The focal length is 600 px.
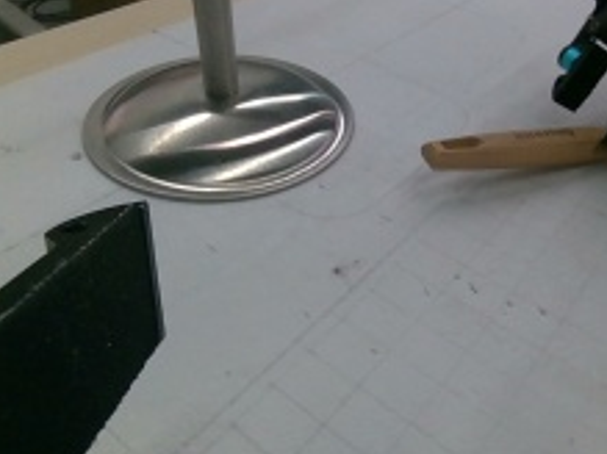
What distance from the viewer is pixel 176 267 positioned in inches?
10.67

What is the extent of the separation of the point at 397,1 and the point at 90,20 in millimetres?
237

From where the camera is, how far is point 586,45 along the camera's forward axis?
321 millimetres

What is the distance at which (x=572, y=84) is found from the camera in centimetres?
33.0

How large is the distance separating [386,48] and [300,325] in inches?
9.95

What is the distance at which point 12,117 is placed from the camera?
35.4 centimetres

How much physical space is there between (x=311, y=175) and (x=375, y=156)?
39mm

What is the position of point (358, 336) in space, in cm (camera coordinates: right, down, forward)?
(2.3, 4.3, 24.2)

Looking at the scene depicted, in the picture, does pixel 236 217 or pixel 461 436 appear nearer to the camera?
pixel 461 436

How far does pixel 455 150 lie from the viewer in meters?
0.290

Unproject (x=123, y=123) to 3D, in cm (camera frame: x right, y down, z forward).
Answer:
(-9.6, -5.7, 33.9)

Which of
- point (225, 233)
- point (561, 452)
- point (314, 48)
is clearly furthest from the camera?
point (314, 48)

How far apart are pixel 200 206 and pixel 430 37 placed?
24.1 cm

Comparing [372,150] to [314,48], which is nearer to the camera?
[372,150]

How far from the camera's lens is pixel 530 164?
30.6 cm

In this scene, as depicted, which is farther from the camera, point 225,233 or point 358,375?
point 225,233

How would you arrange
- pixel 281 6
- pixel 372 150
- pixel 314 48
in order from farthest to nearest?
pixel 281 6 > pixel 314 48 > pixel 372 150

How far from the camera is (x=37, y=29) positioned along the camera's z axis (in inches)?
65.06

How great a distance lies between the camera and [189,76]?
374 mm

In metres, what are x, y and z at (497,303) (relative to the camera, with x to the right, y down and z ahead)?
(0.084, 0.033, 0.253)

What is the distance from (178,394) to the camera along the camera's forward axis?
0.226 metres

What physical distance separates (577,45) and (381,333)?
21.1 cm

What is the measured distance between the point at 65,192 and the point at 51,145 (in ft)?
0.142
